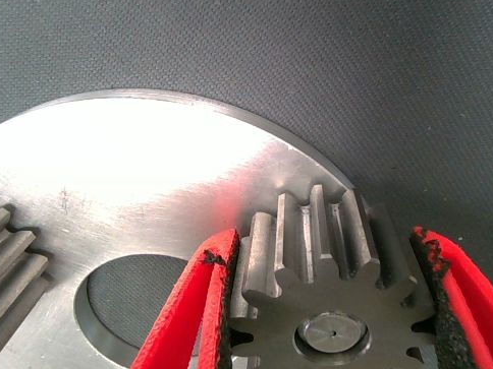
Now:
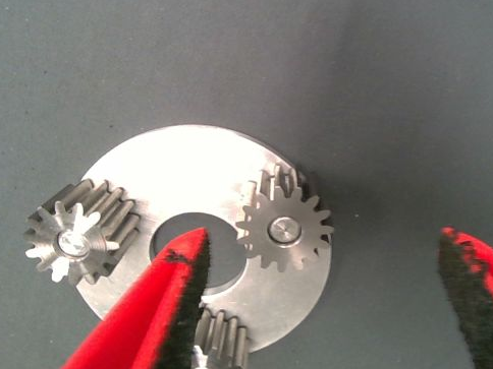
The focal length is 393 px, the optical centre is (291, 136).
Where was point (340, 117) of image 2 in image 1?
[445, 77]
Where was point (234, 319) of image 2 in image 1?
out of view
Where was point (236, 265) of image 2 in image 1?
hidden
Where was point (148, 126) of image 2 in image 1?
[50, 90]
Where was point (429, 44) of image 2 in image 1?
out of view
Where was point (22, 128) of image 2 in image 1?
out of view
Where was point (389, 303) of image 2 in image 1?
out of view
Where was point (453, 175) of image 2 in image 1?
out of view
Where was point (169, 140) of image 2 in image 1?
[92, 120]
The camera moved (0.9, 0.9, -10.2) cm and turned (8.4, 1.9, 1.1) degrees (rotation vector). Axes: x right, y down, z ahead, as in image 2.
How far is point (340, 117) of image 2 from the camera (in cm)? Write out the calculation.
Match in image 1: (445, 77)
Lens distortion: small
Corrected for the turn = (445, 77) rotated by (-8.4, -1.9, -1.1) degrees = (428, 133)
Disparity in x = 428 - 340 = 88 px
Pixels from centre = 428 - 291 = 137 px
Depth = (focal length * move right - pixels from centre * move ahead) / disparity = (393 * 0.9 - 137 * (-10.2)) / 88 = (353.7 - (-1397.4)) / 88 = 1751.1 / 88 = 19.9 cm
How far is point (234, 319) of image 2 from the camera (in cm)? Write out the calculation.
Match in image 1: out of view, so can't triangulate
Depth ~ 22.1 cm
